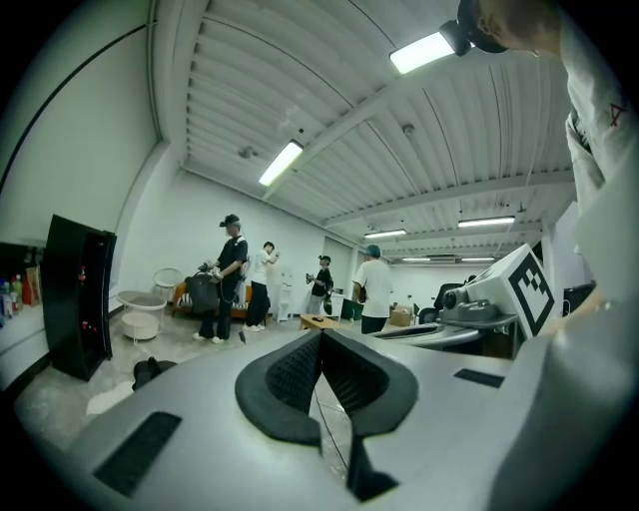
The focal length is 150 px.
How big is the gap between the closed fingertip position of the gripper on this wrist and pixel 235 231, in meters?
2.134

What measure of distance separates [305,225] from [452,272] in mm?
5318

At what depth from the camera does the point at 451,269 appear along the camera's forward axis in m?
4.334

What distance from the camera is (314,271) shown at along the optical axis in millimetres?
4361

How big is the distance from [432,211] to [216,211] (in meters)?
4.689

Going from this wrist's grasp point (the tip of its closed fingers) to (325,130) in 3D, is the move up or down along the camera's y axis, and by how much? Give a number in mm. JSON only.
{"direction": "up", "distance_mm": 1635}

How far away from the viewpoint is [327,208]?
3.705 meters

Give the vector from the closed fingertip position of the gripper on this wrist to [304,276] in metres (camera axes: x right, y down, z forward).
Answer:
(-0.475, 0.582, 4.012)

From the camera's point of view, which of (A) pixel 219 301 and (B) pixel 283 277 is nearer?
(A) pixel 219 301

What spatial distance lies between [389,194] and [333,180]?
43.70 inches

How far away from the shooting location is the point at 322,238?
461.3 centimetres

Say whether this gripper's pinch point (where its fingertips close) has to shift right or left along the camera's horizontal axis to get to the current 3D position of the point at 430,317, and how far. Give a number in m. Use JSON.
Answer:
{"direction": "right", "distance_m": 0.707}

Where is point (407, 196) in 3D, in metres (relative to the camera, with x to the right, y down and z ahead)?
(1.678, -1.123, 2.570)

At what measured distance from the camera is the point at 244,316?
247.1 cm

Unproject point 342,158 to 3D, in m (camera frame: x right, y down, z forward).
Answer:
(0.335, -1.461, 2.051)

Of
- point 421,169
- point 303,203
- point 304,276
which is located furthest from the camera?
point 304,276

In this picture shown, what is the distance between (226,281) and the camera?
1693 mm

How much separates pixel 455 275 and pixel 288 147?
6.123 metres

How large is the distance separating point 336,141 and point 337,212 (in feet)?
6.895

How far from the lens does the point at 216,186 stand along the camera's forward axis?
2.769 metres

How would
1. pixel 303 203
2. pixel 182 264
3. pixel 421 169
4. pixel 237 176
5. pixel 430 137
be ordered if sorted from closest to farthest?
pixel 430 137 → pixel 421 169 → pixel 182 264 → pixel 237 176 → pixel 303 203

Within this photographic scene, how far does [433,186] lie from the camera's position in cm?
210.2

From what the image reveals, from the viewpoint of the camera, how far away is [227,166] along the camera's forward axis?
2489mm

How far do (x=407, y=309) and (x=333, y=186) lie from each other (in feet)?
15.604

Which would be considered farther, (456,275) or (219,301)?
(456,275)

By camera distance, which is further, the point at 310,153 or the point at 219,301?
the point at 310,153

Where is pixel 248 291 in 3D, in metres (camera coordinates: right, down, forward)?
(-1.528, 0.797, 2.936)
